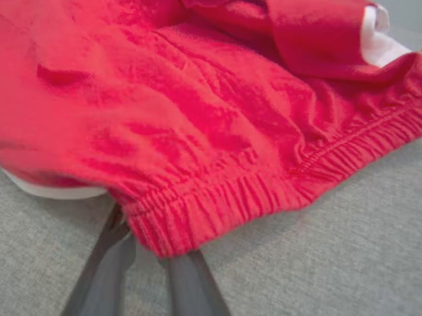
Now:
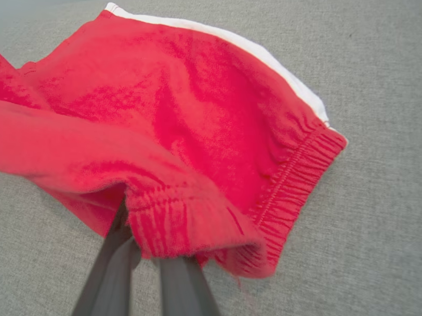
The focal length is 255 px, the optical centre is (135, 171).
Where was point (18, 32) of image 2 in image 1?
out of view
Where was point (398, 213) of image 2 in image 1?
out of view
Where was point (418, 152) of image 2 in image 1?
out of view
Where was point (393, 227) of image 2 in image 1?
out of view
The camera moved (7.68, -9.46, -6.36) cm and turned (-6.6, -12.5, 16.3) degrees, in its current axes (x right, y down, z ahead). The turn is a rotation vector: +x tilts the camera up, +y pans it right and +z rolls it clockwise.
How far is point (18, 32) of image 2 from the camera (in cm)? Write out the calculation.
Same point in image 1: out of view, so can't triangulate
Estimated depth ≈ 38.7 cm
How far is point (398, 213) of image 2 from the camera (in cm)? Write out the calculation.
Same point in image 1: out of view, so can't triangulate
Estimated depth ≈ 14.2 cm
